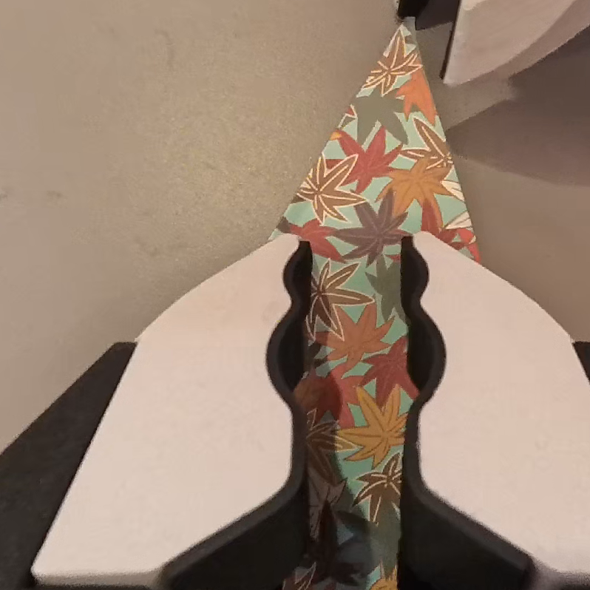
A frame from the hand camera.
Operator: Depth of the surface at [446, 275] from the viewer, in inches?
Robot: 4.2 inches
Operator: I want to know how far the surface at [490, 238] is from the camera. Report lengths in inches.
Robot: 5.7 inches
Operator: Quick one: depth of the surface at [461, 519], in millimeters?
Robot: 66 millimeters
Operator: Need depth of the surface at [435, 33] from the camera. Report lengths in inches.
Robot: 6.1 inches
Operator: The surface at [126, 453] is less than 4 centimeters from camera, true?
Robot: no
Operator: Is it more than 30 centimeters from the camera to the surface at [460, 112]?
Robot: no
